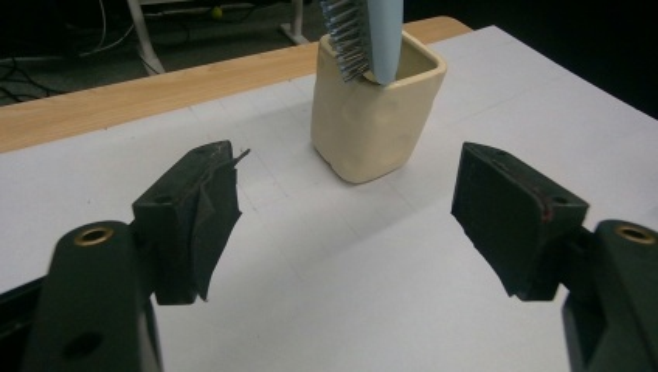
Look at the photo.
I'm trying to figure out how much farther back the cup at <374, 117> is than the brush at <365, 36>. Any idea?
5.7 cm
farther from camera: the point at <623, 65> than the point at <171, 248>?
yes
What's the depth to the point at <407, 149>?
30.0 cm
